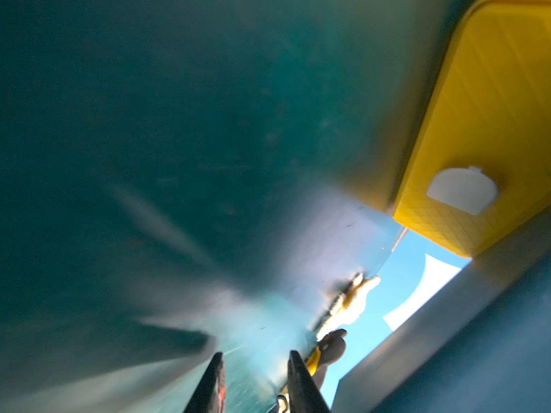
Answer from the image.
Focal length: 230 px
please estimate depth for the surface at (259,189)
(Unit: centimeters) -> 6.1
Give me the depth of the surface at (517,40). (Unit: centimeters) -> 9.0
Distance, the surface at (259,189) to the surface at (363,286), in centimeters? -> 32.2
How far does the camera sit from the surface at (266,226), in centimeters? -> 7.3
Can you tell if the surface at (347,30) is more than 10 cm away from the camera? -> Nope
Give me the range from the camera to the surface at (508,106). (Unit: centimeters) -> 10.6
